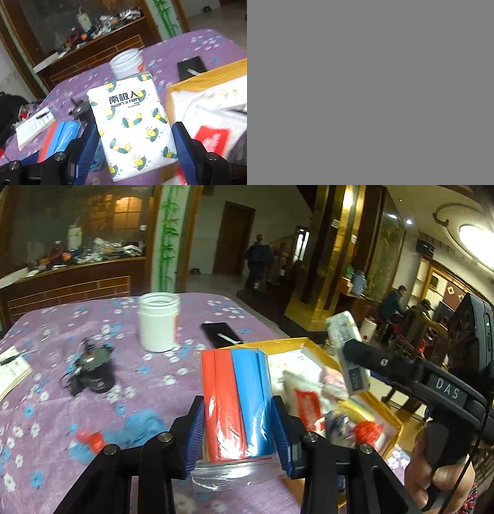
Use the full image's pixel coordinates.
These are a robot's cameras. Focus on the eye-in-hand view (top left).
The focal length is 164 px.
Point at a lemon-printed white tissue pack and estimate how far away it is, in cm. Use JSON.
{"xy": [134, 128], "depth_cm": 10.9}
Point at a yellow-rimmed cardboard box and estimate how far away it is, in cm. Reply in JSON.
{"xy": [215, 74], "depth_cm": 29.7}
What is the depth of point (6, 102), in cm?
120.4
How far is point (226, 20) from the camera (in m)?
2.83
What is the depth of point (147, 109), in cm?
11.6
